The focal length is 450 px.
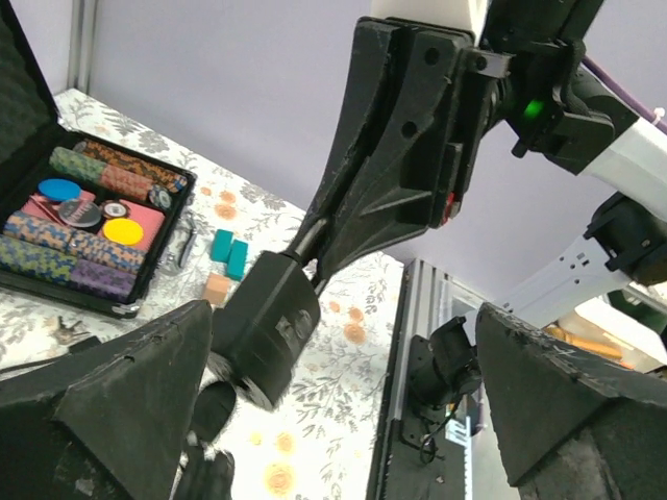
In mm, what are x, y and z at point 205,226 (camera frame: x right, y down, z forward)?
(-208, -38, 737)

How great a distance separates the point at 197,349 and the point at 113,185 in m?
0.617

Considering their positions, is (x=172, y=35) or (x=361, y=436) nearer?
(x=361, y=436)

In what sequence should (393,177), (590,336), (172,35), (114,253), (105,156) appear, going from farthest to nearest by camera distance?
(590,336), (172,35), (105,156), (114,253), (393,177)

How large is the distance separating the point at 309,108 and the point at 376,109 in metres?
0.611

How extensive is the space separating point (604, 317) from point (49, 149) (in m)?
1.114

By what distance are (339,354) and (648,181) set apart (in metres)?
0.452

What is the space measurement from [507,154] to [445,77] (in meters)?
0.630

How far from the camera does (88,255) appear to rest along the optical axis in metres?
0.557

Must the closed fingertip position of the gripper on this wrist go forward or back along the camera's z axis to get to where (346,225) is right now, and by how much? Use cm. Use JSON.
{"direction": "forward", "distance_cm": 5.8}

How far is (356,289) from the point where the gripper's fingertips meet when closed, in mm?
644

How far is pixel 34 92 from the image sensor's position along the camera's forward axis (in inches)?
25.81

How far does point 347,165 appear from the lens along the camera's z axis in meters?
0.217

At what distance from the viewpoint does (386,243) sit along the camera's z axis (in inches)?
9.36

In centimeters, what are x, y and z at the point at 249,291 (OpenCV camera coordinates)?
(-3.4, 1.7, 18.3)

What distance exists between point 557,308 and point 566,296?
0.021 m

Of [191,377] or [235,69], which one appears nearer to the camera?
[191,377]

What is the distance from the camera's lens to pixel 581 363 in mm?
89

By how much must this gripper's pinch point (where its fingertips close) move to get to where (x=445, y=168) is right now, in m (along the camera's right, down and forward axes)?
(0.056, -0.063, 0.081)

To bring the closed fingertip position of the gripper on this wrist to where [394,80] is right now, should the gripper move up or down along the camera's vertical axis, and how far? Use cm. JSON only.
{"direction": "up", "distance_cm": 10.1}

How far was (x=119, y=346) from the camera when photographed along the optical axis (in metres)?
0.102

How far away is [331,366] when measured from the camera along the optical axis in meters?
0.653

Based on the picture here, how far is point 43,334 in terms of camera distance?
510 mm

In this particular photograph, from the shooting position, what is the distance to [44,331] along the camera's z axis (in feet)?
1.682

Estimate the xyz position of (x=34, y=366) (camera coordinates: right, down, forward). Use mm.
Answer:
(-316, 123, 477)

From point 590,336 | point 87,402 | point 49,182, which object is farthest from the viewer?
point 590,336

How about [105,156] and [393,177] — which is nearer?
[393,177]
